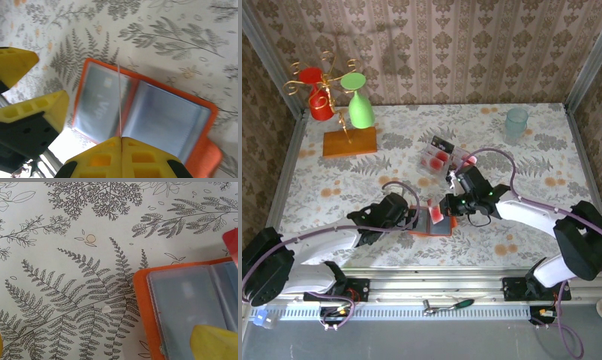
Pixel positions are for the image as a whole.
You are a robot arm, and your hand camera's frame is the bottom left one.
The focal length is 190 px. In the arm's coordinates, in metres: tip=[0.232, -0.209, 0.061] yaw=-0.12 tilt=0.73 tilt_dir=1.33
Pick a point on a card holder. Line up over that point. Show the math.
Card holder: pixel (188, 305)
Where the gripper would land: (89, 330)
Gap right in the image ≈ 0.067 m
Gap up in the image ≈ 0.016 m
Image right, in the arm's axes = (cos(yaw), sin(yaw)) = (cos(-0.12), sin(-0.12)) = (0.993, -0.120)
Image up, in the arm's axes = (-sin(yaw), cos(yaw)) = (0.120, 0.993)
Move = gap right * image right + gap up * image up = 0.067 * (0.993, -0.120) + 0.016 * (0.120, 0.993) = (0.068, 0.008) m
Target = tip + move = (0.232, -0.209) + (0.068, 0.008) = (0.300, -0.201) m
Distance to move = sqrt(0.068^2 + 0.008^2) = 0.068 m
Lined up to begin with (within 0.02 m)? 0.068 >= 0.02, so no
